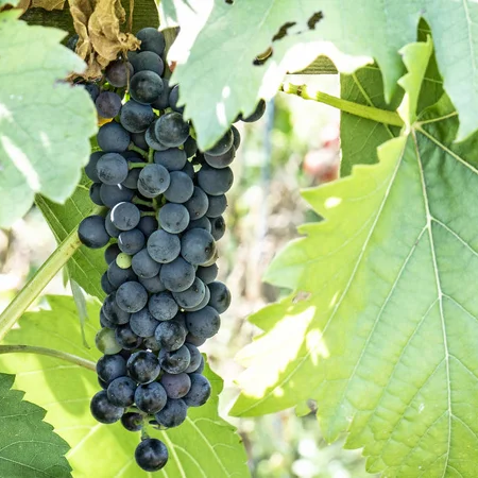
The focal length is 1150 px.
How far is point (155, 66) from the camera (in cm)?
51.3
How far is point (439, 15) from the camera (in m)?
0.493
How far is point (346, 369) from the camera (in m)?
0.543
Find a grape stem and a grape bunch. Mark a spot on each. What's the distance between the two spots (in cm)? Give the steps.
Grape stem: pixel (344, 104), depth ~ 57.1 cm
Grape bunch: pixel (155, 245), depth ~ 50.5 cm
Offset across the image ~ 11.1 cm
Depth offset = 57.1 - 50.5 = 6.6 cm
Distance = sqrt(offset across the image**2 + depth offset**2) = sqrt(11.1**2 + 6.6**2) = 12.9 cm
